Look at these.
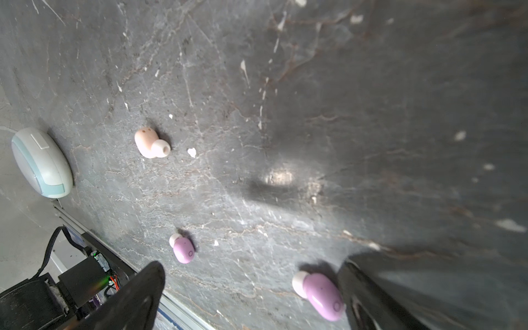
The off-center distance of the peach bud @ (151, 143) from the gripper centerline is 71 millimeters left.
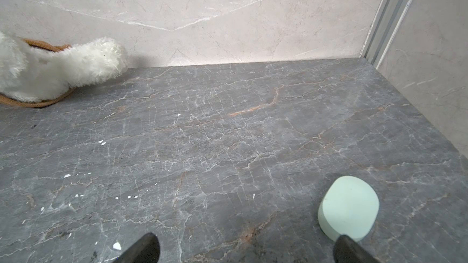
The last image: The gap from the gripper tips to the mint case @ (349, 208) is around 112 millimeters.
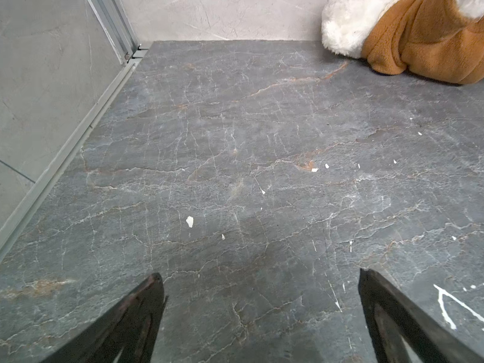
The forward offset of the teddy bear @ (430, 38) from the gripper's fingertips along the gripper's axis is 206 millimeters.
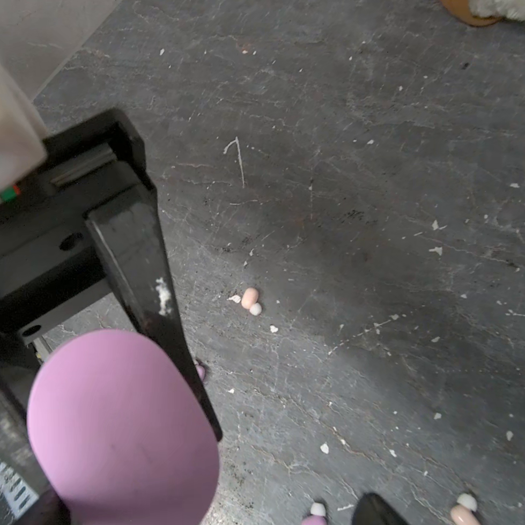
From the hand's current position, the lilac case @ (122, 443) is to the left.
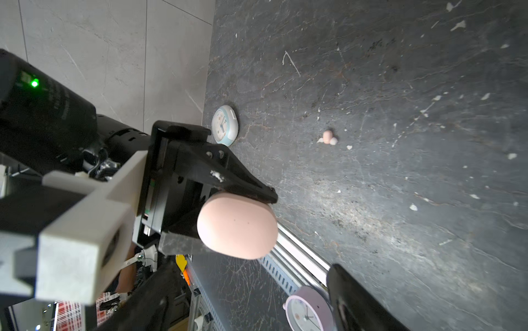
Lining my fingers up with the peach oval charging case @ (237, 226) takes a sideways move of 10 millimeters left.
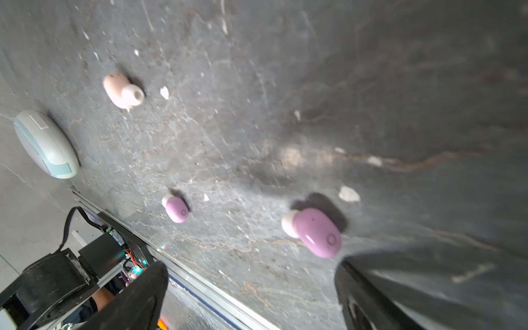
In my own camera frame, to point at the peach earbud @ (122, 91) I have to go up.
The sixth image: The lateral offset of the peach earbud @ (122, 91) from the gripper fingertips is 82 millimeters left.
